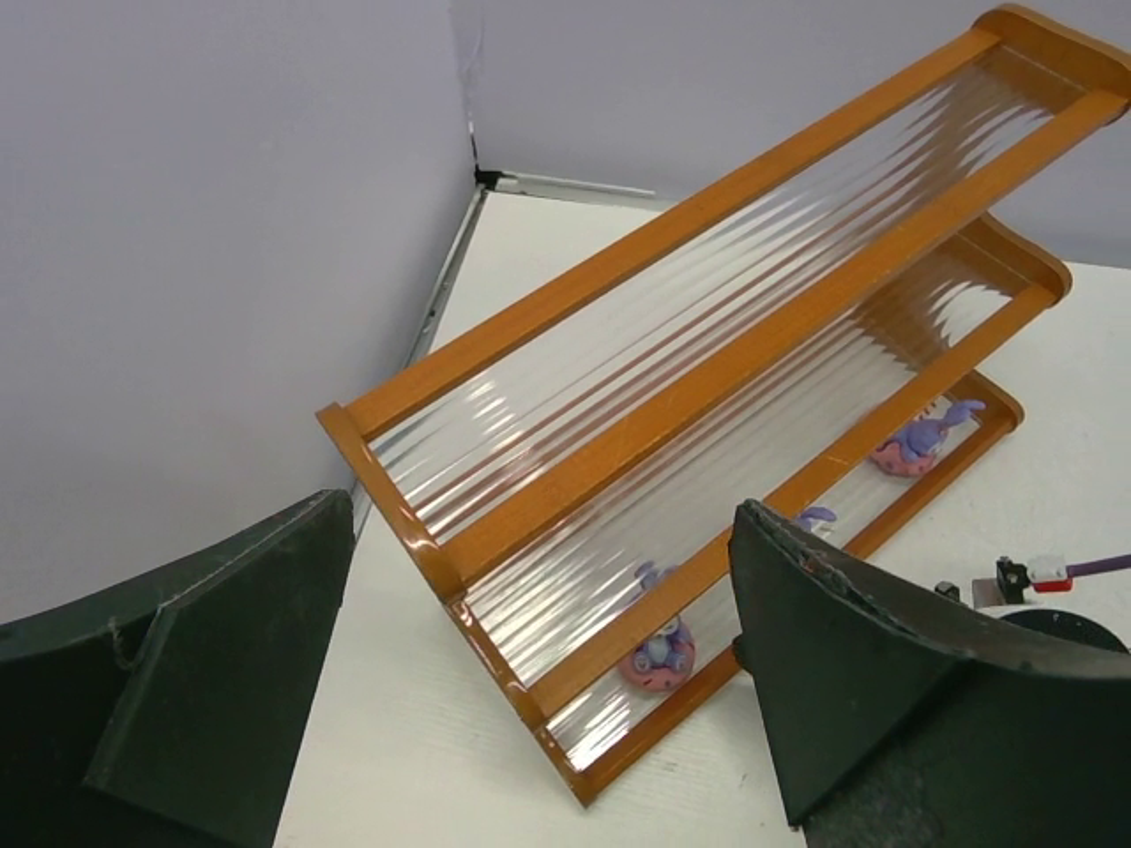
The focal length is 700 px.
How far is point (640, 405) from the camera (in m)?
0.317
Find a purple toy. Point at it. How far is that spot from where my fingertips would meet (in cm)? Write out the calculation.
Where the fingertips would meet: pixel (538, 512), depth ~ 14.9 cm
Purple toy: pixel (909, 454), depth ~ 57.8 cm
Forward = object depth - fingertip depth = 57.8 - 14.9 = 42.9 cm
Right of the fingertips ~ 29.5 cm
Down from the fingertips ~ 0.2 cm
Total distance = sqrt(forward**2 + right**2 + down**2) = sqrt(42.9**2 + 29.5**2 + 0.2**2) = 52.1 cm
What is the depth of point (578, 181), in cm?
81.6
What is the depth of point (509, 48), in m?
0.696
